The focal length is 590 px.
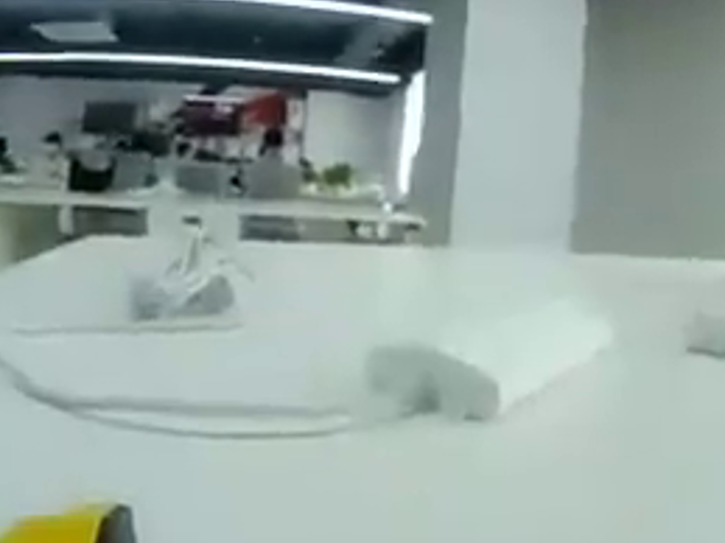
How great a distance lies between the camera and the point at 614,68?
351.3 centimetres

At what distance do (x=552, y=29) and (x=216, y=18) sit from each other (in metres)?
3.26

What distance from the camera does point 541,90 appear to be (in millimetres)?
2973

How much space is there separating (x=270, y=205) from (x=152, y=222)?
527 mm

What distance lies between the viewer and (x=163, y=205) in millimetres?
2438

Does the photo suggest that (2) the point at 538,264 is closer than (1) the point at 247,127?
Yes

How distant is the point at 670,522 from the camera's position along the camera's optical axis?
7.61 inches

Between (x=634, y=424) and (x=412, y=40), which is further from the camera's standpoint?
(x=412, y=40)

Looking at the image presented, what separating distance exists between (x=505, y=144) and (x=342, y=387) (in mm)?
2833

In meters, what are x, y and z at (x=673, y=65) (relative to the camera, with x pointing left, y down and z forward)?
(-1.794, -1.200, 2.964)

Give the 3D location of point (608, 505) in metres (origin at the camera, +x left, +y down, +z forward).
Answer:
(-0.097, 0.097, 0.213)

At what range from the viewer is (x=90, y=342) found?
399 millimetres

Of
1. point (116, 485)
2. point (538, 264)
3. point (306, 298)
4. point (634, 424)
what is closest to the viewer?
point (116, 485)

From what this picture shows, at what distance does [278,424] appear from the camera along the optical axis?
292 mm

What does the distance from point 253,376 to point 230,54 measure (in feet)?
17.21

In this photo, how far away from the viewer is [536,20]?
2.91m

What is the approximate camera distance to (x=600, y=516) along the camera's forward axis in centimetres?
20.5

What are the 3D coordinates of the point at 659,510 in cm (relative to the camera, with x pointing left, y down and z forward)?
(-11.6, 9.9, 20.4)

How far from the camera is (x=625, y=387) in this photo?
36.2 cm

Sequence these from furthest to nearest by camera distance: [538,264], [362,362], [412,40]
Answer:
[412,40] > [538,264] > [362,362]

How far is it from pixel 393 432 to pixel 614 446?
11.3 centimetres

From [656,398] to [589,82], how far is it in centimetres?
398.5

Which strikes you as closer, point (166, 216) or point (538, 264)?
point (538, 264)
